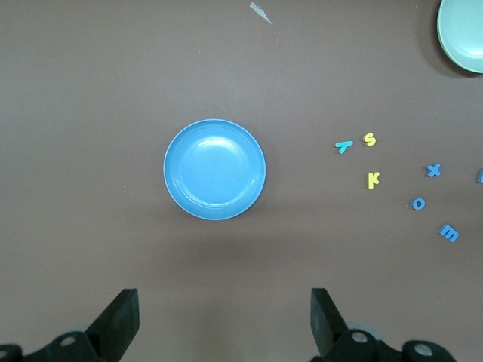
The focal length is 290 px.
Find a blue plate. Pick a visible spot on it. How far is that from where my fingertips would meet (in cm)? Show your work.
Where the fingertips would meet: pixel (225, 294), depth ≈ 16.4 cm
Blue plate: pixel (213, 158), depth ≈ 58.0 cm
Ahead = object depth − fingertip depth = 58.0 − 16.4 = 41.6 cm
Right of the fingertips ≈ -4.9 cm
Down from the fingertips ≈ -11.3 cm
Straight-line distance = √(ahead² + right² + down²) = √(41.6² + (-4.9)² + (-11.3)²) = 43.4 cm
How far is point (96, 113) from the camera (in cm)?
56.9
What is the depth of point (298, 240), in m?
0.61
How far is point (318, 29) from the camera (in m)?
0.55
